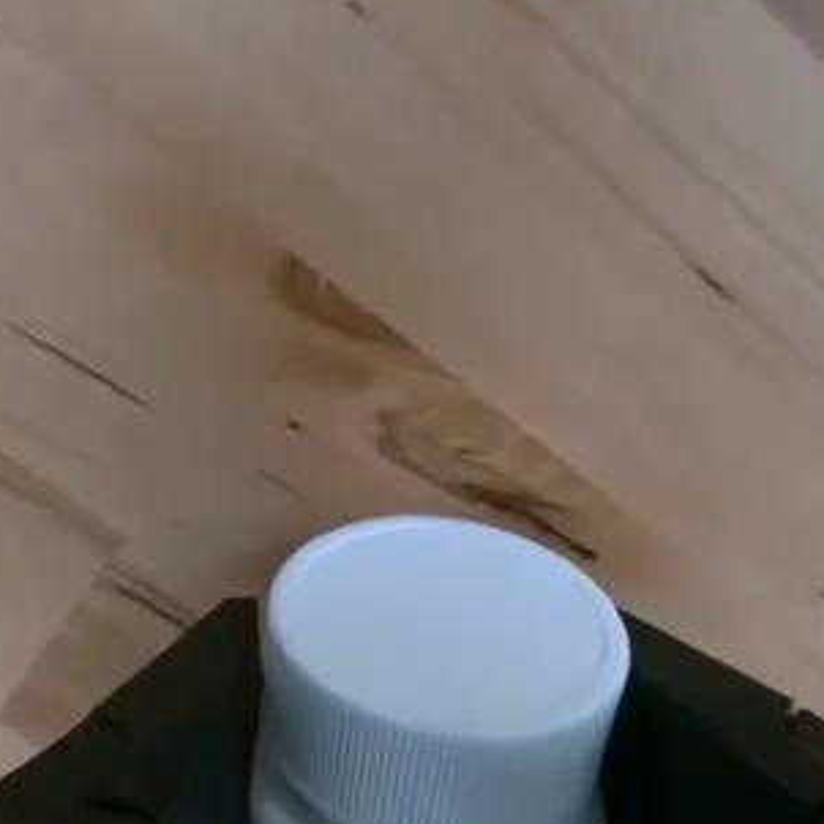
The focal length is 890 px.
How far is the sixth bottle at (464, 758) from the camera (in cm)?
8.8
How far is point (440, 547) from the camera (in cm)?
9.7
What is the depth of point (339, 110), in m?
0.08
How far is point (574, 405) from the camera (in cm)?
9.2
